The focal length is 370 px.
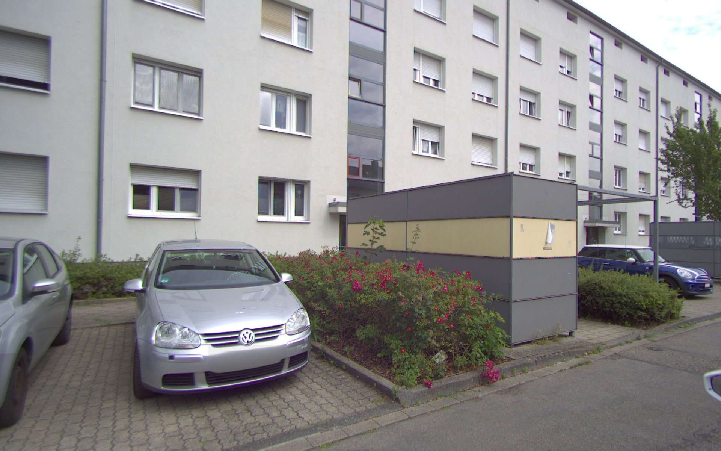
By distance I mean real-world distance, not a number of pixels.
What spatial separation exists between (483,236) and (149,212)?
907 cm

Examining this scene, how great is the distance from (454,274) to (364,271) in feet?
4.47

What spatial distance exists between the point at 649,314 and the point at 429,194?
477 cm

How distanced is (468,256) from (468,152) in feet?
40.6

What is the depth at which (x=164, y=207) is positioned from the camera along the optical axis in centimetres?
1043

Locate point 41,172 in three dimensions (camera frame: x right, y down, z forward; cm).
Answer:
(-781, -130, 898)

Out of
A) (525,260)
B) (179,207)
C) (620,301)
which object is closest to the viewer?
(525,260)

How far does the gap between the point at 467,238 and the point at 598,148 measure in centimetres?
2202

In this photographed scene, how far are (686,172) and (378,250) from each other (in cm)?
2087

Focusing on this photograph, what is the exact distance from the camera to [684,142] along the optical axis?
18.8 metres

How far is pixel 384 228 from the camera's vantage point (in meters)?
7.34

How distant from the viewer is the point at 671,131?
65.9 ft

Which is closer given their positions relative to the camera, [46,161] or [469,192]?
[469,192]

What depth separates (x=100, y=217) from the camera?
936 cm

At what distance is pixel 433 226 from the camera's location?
6191mm

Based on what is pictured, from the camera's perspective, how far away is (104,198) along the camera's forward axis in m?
9.40

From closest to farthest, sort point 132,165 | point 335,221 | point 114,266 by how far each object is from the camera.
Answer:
point 114,266 → point 132,165 → point 335,221

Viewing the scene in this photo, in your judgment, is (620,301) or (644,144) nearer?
(620,301)

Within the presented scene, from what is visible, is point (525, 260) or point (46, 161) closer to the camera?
point (525, 260)

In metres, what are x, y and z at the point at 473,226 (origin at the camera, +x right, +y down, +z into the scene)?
(1.63, -0.02, 5.44)

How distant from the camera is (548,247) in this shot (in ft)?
17.9

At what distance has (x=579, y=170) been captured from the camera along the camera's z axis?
70.7ft

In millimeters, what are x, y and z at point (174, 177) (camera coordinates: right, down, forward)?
(-5362, -1386, 10505)
